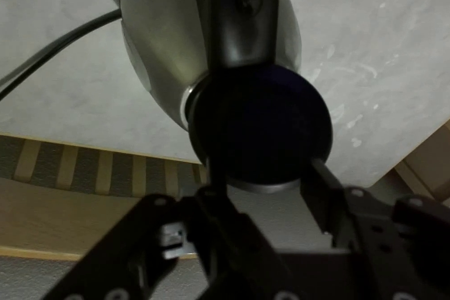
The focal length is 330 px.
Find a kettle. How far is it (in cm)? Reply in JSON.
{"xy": [213, 39], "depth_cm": 19.7}
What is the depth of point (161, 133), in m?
0.556
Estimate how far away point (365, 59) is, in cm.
53.3
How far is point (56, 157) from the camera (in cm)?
55.6
